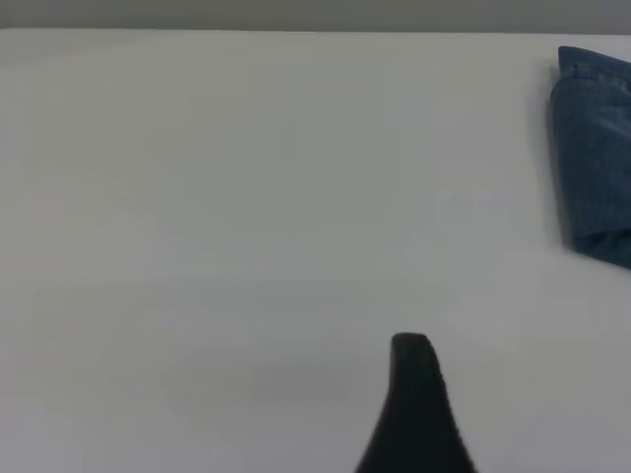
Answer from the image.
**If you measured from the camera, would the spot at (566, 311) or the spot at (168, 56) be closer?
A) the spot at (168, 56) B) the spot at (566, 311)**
B)

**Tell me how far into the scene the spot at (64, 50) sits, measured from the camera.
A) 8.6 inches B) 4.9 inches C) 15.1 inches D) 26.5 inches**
D)

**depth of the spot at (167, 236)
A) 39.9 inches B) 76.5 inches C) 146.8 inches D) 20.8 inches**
D)

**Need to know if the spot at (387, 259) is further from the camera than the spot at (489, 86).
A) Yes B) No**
B)

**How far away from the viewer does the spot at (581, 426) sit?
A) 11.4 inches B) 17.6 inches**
B)

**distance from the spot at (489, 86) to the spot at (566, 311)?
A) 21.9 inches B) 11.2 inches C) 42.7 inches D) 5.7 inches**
B)

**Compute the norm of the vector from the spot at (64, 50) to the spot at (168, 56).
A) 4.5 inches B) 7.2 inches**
A)

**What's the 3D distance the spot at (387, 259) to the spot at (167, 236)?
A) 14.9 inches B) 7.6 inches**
B)

